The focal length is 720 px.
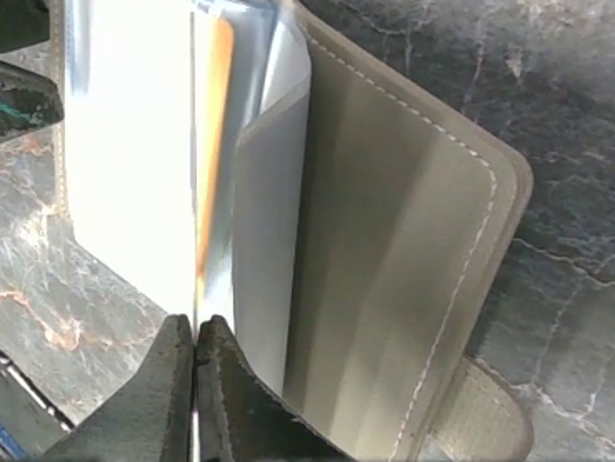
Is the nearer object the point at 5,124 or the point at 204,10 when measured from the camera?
the point at 204,10

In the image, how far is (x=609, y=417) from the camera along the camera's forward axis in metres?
0.149

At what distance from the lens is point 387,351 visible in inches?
6.95

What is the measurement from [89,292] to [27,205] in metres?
0.044

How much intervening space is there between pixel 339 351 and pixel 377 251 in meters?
0.033

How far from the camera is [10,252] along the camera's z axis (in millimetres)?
297

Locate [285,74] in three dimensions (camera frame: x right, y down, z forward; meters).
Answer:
(-0.005, -0.034, 0.158)

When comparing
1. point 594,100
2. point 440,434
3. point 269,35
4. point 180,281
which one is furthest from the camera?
point 180,281

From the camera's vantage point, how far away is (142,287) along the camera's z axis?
214mm

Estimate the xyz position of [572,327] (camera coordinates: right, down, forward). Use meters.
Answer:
(0.050, 0.019, 0.147)

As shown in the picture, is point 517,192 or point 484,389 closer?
point 517,192

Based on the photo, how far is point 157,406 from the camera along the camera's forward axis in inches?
3.67

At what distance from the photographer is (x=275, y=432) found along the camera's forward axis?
8.6 cm

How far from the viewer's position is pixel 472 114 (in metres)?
0.144

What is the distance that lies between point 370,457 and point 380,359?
0.032 meters

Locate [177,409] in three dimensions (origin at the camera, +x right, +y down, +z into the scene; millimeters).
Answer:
(-17, 23, 93)

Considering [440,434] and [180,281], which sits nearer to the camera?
[440,434]

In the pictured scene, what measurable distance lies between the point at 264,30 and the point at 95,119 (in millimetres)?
67

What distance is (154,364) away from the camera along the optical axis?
111 mm

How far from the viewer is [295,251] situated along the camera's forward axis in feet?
0.603

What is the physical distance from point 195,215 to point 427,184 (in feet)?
0.197

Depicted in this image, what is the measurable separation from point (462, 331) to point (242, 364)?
0.066 metres

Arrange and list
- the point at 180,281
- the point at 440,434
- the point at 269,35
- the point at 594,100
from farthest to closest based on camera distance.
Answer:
the point at 180,281, the point at 440,434, the point at 269,35, the point at 594,100
